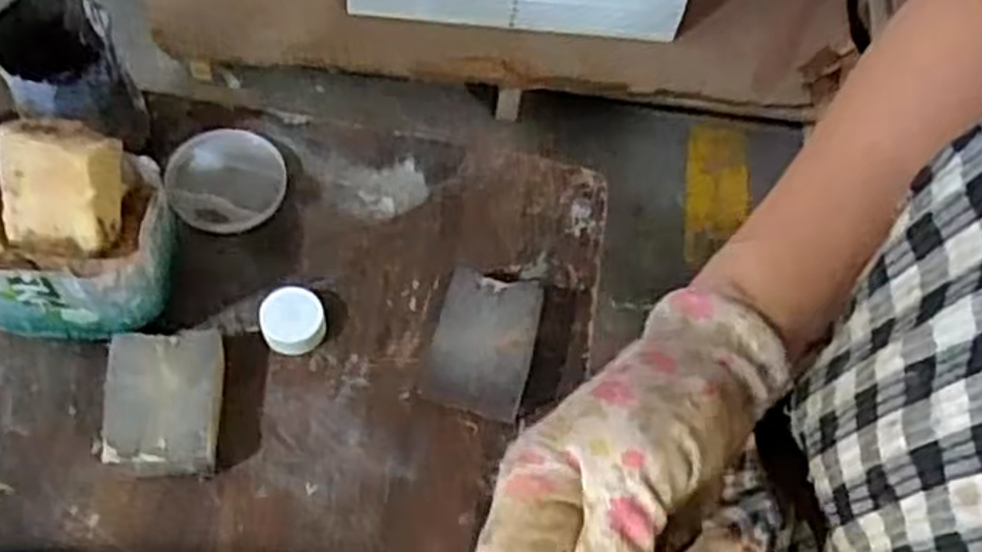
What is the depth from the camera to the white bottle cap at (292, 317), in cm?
48.7
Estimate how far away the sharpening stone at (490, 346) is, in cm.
48.2
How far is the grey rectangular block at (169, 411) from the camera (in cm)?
45.6
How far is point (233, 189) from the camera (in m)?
0.515
